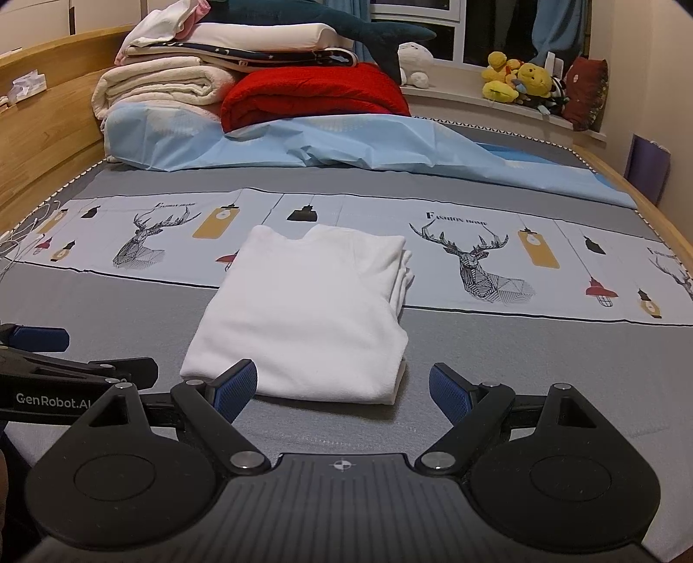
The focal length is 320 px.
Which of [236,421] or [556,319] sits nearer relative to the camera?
[236,421]

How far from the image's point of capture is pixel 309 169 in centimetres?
79.8

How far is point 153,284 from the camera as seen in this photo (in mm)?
458

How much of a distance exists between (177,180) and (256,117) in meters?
0.298

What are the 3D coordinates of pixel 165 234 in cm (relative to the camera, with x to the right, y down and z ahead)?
(-35.5, -11.0, 57.2)

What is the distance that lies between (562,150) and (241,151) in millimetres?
1315

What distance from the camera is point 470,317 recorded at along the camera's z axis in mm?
404

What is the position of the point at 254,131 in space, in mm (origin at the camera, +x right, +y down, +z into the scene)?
(-266, -471, 862)

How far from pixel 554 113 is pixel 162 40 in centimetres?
168.7

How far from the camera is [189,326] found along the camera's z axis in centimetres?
39.4

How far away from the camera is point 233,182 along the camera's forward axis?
0.746 meters

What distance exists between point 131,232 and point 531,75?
1625 millimetres

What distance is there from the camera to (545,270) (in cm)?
48.3

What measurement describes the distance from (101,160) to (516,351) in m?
1.528

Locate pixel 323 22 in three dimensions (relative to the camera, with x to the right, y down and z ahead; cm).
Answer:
(-6.7, -87.7, 79.5)

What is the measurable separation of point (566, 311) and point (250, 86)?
0.940 metres

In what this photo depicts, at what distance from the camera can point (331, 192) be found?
689mm

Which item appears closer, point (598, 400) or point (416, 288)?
point (598, 400)

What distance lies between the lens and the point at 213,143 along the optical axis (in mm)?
881

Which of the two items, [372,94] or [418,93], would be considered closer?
[372,94]

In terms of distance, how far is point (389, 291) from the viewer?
0.384 metres

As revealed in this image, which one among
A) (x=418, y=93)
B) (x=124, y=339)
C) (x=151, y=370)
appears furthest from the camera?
(x=418, y=93)

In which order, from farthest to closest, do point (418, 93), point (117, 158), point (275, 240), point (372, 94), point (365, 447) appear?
point (418, 93)
point (117, 158)
point (372, 94)
point (275, 240)
point (365, 447)
